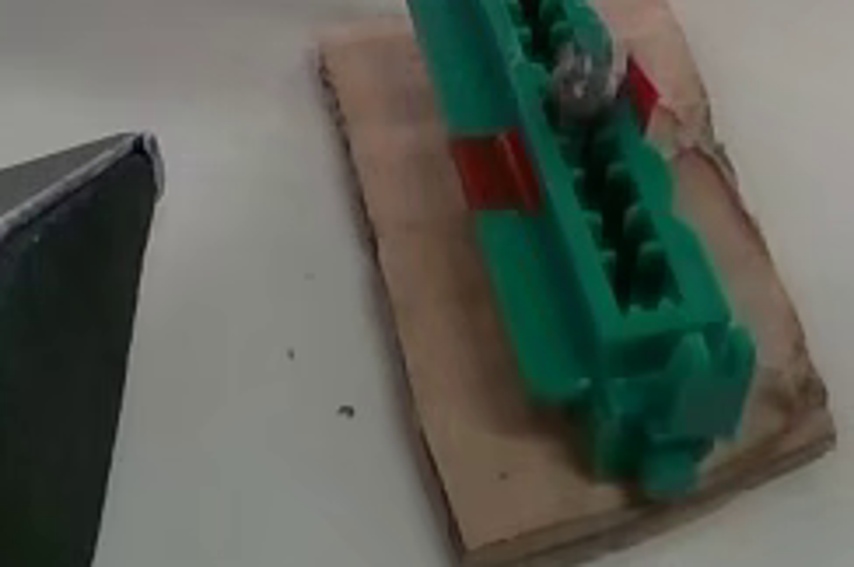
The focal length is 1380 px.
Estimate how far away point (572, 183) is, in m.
0.093
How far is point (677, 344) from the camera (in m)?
0.085
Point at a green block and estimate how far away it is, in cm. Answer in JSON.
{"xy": [631, 344], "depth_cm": 8.5}
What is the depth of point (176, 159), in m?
0.114
